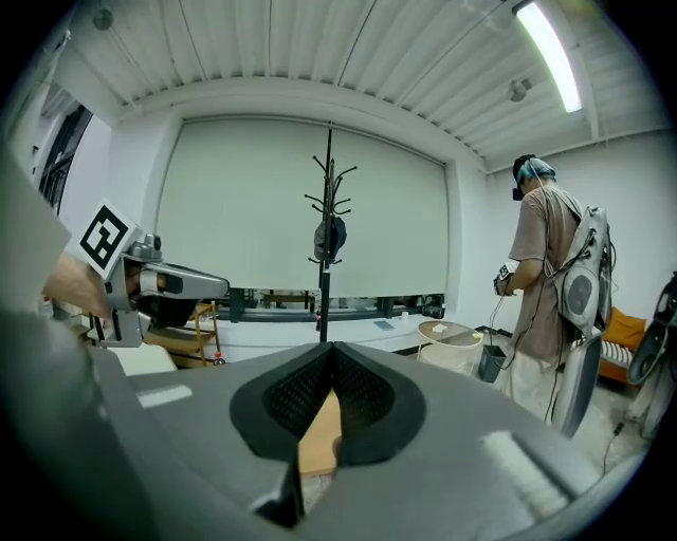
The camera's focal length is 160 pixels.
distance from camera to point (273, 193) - 1.37 m.
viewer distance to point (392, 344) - 1.51 m.
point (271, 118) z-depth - 1.30 m.
